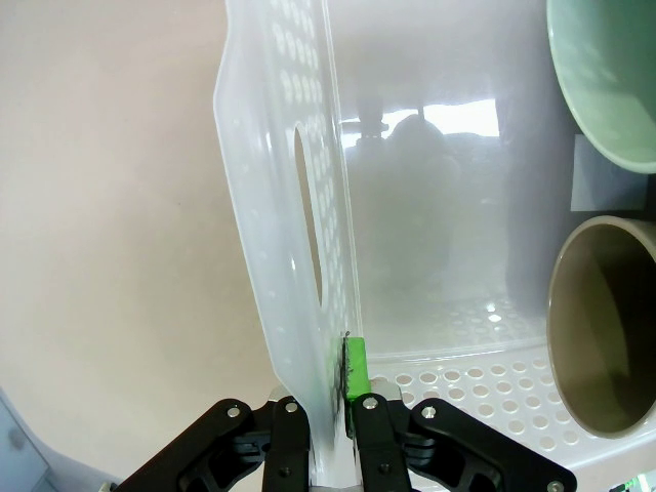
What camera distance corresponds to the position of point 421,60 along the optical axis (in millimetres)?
138

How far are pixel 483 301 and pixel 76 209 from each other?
242 mm

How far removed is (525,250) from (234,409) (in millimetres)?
152

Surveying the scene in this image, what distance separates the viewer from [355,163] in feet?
0.531

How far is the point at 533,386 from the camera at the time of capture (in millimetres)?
170

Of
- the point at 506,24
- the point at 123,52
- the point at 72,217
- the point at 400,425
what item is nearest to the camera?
the point at 400,425

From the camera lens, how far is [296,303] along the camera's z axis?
89mm

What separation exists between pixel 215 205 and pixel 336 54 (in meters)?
0.091

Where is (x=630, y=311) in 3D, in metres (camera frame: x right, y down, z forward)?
(0.167, 0.033, 0.153)

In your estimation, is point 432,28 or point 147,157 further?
point 147,157

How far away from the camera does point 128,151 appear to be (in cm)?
17.1

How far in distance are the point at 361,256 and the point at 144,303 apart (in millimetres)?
136

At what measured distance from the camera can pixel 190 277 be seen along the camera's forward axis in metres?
0.195

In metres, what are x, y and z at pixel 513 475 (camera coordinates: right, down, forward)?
(0.045, 0.054, 0.070)

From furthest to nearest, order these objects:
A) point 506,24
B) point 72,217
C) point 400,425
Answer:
1. point 72,217
2. point 506,24
3. point 400,425

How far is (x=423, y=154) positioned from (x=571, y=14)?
10.3cm

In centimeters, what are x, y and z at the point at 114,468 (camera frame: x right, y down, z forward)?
(-24.3, 24.8, 32.1)

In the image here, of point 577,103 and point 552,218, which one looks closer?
point 577,103

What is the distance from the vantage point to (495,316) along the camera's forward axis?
0.608 ft

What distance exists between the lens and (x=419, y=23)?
5.17 inches

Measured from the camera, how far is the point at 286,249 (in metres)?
0.083

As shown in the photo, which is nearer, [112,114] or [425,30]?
[425,30]

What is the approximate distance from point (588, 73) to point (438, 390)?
0.579 feet
